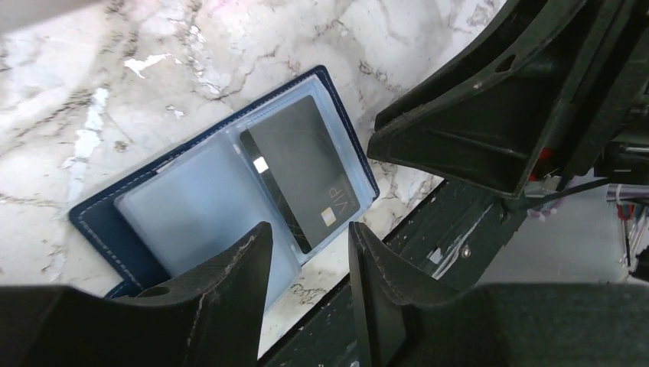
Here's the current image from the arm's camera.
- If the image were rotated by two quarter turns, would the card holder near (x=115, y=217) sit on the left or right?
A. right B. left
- A
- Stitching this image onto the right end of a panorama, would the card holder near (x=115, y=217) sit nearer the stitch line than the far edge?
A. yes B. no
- A
